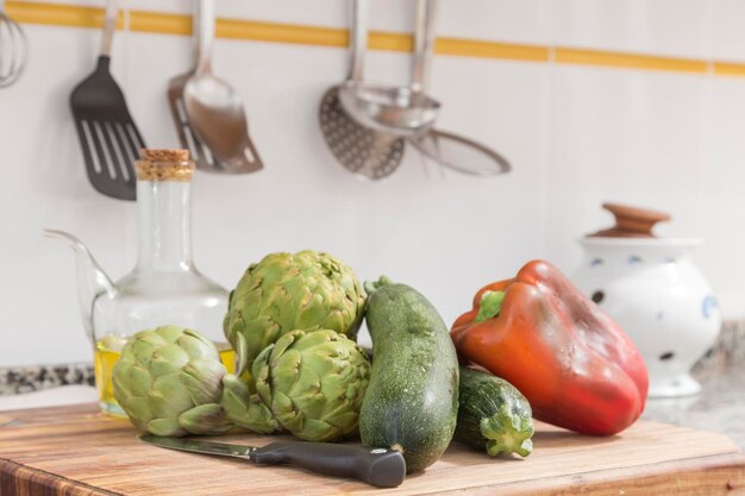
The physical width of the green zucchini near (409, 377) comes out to 0.06 m.
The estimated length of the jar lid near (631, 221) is 0.08 m.
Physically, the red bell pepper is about 0.14 m in length.
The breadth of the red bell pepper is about 0.08 m.
